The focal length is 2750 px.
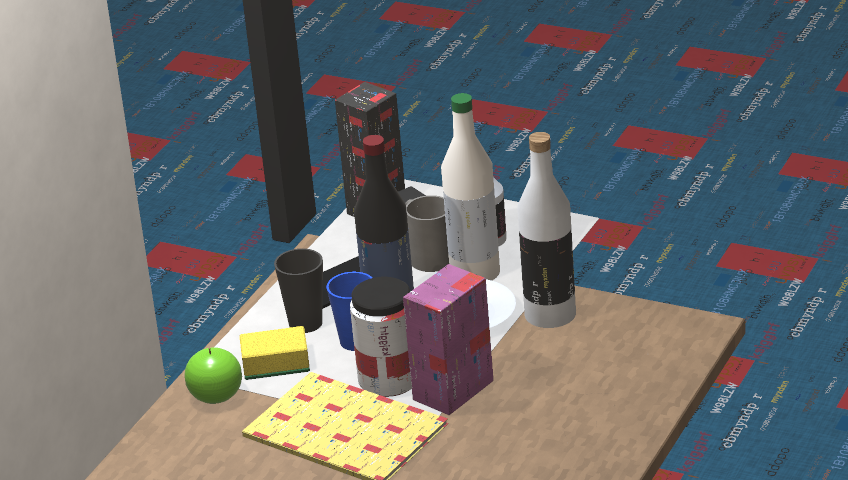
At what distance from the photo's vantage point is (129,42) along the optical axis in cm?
654.5

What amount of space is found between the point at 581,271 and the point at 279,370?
168.7cm

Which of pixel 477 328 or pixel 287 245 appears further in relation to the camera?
pixel 287 245

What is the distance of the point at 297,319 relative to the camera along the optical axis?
403.7cm

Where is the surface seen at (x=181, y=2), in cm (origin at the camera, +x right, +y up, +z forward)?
(-59.1, 57.9, 670.1)

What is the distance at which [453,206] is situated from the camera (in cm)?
406.0

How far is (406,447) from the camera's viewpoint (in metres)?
3.779

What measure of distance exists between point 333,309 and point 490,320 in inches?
9.33

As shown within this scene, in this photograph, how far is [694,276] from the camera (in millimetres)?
5509

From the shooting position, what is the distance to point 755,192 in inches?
226.78

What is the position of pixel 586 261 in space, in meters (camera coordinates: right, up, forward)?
(0.330, -0.044, 5.586)

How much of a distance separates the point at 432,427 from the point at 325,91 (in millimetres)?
2539

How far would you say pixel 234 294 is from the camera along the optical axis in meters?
5.582

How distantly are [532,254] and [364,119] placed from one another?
0.396 metres

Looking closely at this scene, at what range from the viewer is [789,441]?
16.485 feet

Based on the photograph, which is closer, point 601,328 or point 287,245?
point 601,328

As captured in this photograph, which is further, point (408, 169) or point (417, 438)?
point (408, 169)

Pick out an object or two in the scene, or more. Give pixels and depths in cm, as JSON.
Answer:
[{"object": "book", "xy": [345, 428], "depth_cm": 382.7}, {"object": "box", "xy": [363, 121], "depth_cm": 419.0}]
